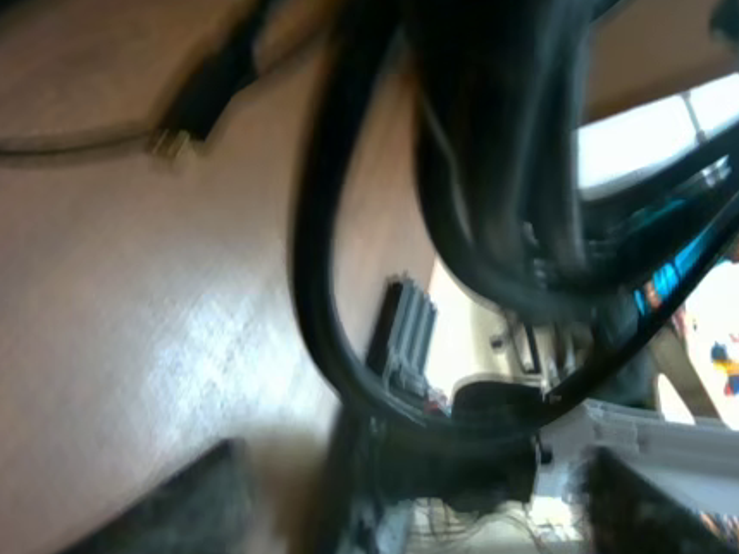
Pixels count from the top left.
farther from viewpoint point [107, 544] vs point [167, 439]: point [167, 439]
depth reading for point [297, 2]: 59.8 cm
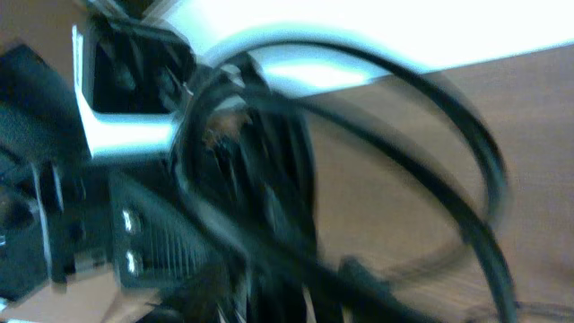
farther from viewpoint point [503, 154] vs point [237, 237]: point [503, 154]
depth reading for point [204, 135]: 14.5 cm
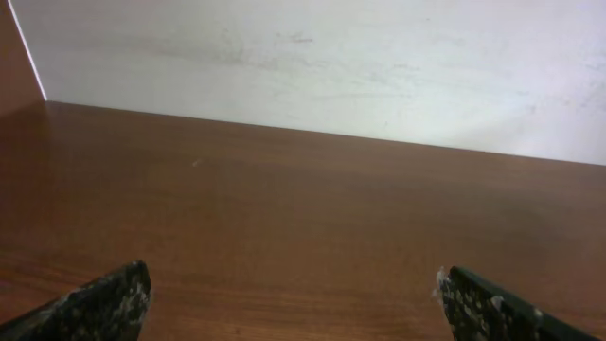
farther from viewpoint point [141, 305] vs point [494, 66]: point [494, 66]
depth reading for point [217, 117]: 63.2 cm
